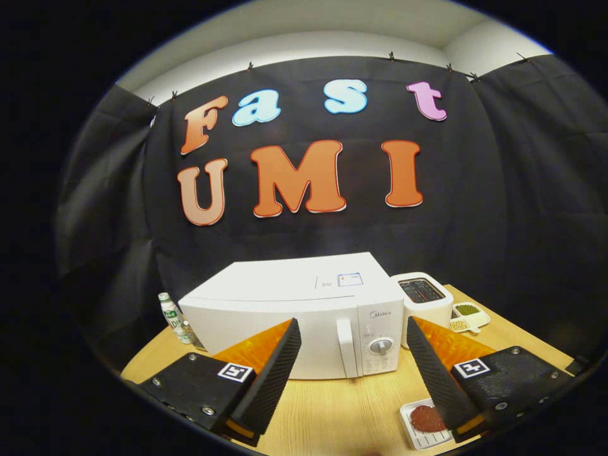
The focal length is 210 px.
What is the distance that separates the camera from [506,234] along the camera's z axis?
1.882 ft

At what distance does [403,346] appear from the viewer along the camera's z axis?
359mm

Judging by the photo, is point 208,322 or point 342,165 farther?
point 342,165

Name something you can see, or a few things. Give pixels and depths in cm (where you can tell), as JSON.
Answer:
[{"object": "upright handle", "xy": [346, 347], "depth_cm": 25.1}, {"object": "small bottle", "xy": [174, 316]}, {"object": "round dial", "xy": [380, 346], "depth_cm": 25.8}, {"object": "white microwave", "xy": [299, 316]}, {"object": "wooden table", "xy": [344, 411]}, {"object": "white toaster", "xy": [423, 297], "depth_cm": 33.7}]

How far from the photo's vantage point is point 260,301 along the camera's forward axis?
30.0cm

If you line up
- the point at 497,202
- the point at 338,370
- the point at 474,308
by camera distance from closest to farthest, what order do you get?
the point at 338,370 → the point at 474,308 → the point at 497,202

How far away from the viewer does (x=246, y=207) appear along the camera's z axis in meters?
0.776

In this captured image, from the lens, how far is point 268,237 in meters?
0.775

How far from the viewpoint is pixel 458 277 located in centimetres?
66.8

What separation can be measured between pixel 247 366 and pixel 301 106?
0.900 meters

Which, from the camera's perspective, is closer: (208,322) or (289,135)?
(208,322)

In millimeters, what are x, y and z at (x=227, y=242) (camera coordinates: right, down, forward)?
(-317, 62, 806)

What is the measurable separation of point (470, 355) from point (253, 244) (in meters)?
0.779

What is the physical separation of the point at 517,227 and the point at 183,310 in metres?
1.137

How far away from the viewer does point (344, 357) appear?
25.7cm

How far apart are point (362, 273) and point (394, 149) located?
1.947ft

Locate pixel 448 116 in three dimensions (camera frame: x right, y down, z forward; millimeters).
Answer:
(594, -594, 621)

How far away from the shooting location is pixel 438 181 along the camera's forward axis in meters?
0.662
